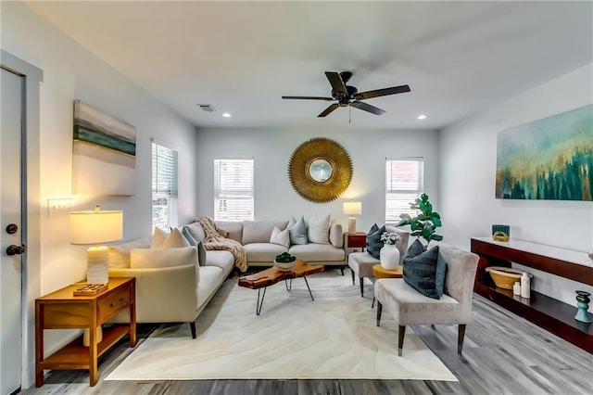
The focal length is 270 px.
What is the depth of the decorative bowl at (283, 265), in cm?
330.1
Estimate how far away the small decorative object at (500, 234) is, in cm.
370.1
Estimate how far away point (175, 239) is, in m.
2.920
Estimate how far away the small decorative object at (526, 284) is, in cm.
316.2
